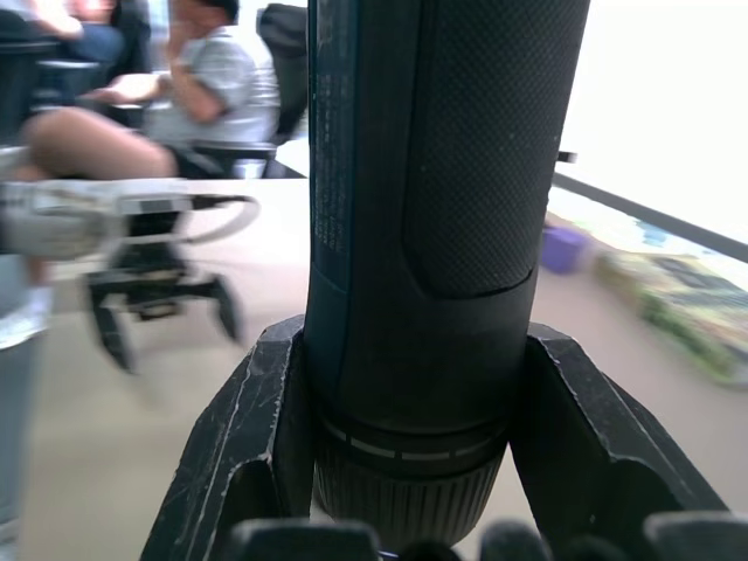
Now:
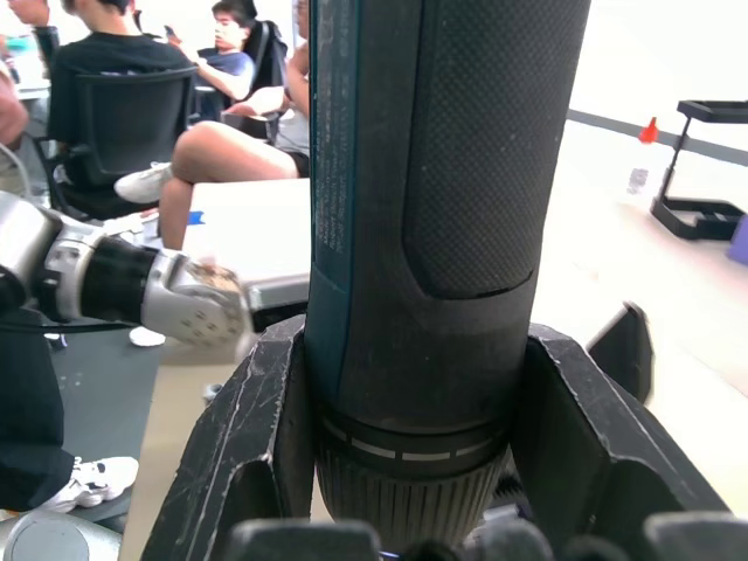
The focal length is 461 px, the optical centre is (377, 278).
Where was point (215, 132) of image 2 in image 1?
[82, 119]
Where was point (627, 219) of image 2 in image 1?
hidden
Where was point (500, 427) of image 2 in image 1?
on the gripper
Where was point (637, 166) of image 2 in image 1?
hidden
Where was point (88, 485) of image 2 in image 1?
out of view
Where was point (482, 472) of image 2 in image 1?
on the gripper
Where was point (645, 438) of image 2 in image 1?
on the gripper
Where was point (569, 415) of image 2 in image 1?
on the gripper
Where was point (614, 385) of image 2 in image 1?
on the gripper
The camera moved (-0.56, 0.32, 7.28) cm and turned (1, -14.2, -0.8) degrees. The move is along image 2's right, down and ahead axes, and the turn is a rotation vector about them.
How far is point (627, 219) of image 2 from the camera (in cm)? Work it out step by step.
Match in image 1: hidden, so can't triangulate
Depth by eye ≈ 59.6 cm
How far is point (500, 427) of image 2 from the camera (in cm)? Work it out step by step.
Match in image 1: it moves with the camera, so can't triangulate
Depth by eye ≈ 7.7 cm
